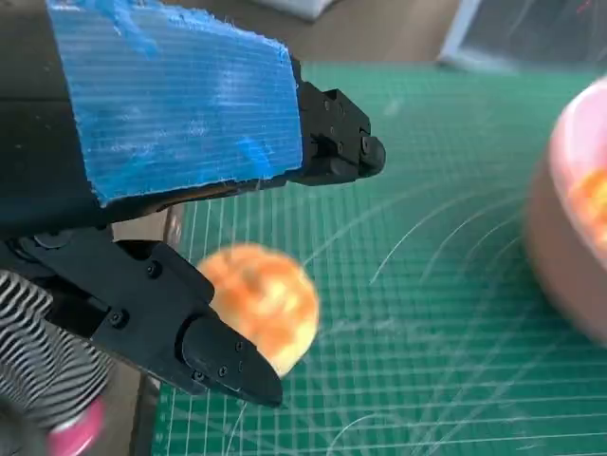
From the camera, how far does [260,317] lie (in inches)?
7.40

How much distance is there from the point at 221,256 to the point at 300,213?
83 millimetres

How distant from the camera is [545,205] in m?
0.205

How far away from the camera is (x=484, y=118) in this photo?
0.335m

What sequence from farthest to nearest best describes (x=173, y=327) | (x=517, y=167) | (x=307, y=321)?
(x=517, y=167) > (x=307, y=321) > (x=173, y=327)

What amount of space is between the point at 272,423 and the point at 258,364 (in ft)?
0.403

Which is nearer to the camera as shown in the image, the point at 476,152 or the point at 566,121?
the point at 566,121

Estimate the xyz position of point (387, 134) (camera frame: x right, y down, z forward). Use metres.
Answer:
(0.073, -0.082, 0.319)

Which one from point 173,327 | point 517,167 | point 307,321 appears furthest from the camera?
point 517,167

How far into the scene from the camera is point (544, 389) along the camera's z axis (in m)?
0.220

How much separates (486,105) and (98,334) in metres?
0.370

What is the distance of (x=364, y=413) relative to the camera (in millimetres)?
209

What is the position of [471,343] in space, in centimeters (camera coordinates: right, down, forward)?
(10.6, 7.1, 23.2)

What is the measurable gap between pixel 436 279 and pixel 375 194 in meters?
0.078

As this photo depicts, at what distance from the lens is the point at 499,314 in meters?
0.242

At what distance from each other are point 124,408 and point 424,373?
0.567 ft

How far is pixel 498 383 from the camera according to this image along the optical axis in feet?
0.723

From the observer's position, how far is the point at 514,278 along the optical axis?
0.839 feet

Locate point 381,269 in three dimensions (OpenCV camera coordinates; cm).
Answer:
(5.4, 2.7, 25.5)

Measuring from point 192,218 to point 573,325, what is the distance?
268mm

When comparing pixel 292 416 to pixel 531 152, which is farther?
pixel 531 152

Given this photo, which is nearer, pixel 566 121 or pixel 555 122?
pixel 566 121

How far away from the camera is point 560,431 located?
20.9cm
